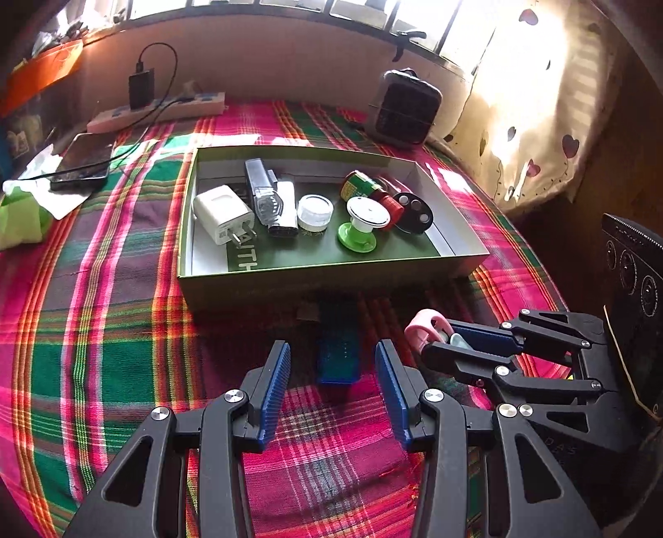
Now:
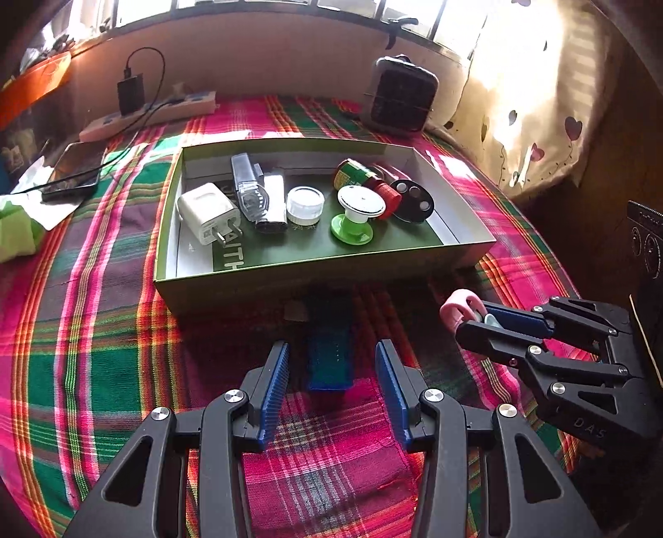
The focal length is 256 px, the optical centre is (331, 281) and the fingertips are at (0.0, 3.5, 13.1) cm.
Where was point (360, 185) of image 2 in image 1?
[367, 196]
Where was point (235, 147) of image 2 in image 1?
[248, 152]
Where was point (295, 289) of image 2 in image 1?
[305, 292]
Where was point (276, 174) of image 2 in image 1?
[287, 181]
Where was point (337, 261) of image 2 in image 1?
[343, 267]
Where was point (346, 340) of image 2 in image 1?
[353, 339]
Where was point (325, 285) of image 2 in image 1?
[332, 289]
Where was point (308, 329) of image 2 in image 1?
[319, 329]
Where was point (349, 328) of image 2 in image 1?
[355, 330]
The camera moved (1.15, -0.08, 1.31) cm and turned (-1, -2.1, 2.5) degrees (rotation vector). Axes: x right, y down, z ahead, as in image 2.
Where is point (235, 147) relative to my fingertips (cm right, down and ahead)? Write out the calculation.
Match in image 1: (248, 152)
Lens distortion: too large to triangulate
Depth ≈ 19.3 cm
Right of the camera ≈ -8.4 cm
Down from the camera ≈ -11.9 cm
Offset = (right, down, depth) - fingertips = (-8.4, -11.9, 19.3) - (0.0, 3.5, 13.1) = (-8.4, -15.4, 6.2) cm
If I closed now, would that point be between the fingertips? no
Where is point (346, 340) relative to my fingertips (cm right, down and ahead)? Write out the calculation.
Match in image 1: (353, 339)
Lens distortion: small
Corrected for the turn = (353, 339) rotated by (1, 2.1, -2.5) degrees = (365, 333)
Disparity in x = 365 - 346 = 19 px
Pixels from centre = 365 - 331 = 34 px
Depth = (focal length * move right - pixels from centre * move ahead) / disparity = (256 * 1.15 - 34 * 1.31) / 19 = (294.4 - 44.54) / 19 = 249.86 / 19 = 13.2 cm
Right of the camera = (x - centre x) * depth / focal length = (346 - 331) * 13.2 / 256 = 0.8 cm
Down from the camera = (y - centre y) * depth / focal length = (340 - 281) * 13.2 / 256 = 3.0 cm
Offset = (right, down, depth) - fingertips = (0.8, 3.0, 13.2) - (0.0, 3.5, 13.1) = (0.8, -0.5, 0.1) cm
If I closed now, would that point be between the fingertips? yes
